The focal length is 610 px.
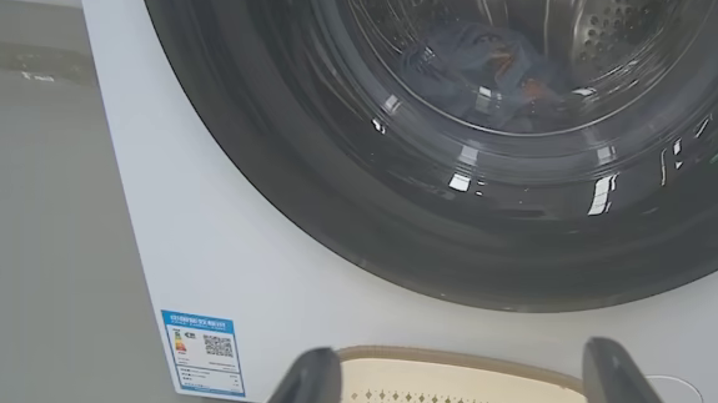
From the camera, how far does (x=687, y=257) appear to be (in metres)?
0.389

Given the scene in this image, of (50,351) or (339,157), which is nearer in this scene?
(339,157)

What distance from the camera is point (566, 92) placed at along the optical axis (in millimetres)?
425

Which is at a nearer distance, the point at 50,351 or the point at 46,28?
the point at 50,351

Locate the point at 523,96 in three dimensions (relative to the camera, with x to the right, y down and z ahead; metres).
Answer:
(0.118, -0.075, 0.435)

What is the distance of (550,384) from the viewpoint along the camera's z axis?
19.67 inches

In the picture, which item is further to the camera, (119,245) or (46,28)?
(46,28)

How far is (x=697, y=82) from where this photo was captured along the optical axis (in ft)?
1.271

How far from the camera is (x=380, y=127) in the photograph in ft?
1.465

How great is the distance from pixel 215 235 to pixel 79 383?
0.280 metres

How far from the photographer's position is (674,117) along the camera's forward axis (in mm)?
403

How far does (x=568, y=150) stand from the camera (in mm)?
438

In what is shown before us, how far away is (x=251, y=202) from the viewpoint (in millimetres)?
494

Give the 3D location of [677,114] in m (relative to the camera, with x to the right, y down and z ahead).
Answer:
(0.221, -0.062, 0.402)

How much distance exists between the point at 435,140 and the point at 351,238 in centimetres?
9.5

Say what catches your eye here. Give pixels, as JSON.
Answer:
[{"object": "clothes", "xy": [486, 65]}]

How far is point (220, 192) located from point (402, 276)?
0.153 meters

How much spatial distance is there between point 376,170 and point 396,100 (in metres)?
0.053
